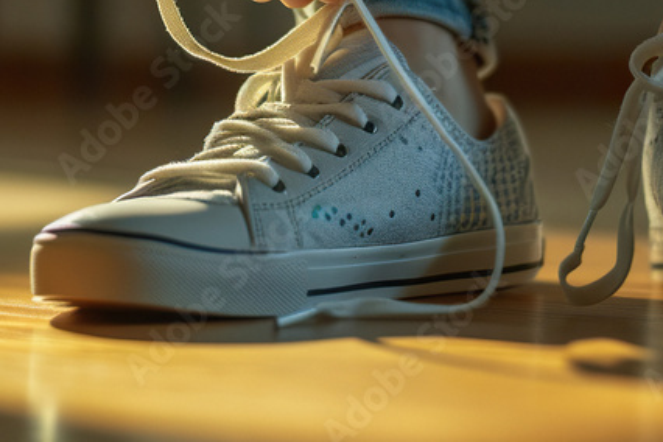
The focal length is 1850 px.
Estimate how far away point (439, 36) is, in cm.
102.3
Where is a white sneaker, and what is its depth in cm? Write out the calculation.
Position in the image: (312, 195)
Edges: (36, 242), (526, 162)
Apparent span = √((526 − 36)² + (242 − 162)²) = 496 px
True span ≈ 25.2 cm
Depth = focal length × true span / apparent span = 1850 × 25.2 / 496 = 94.0 cm
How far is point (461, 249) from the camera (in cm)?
98.4
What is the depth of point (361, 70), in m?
0.974
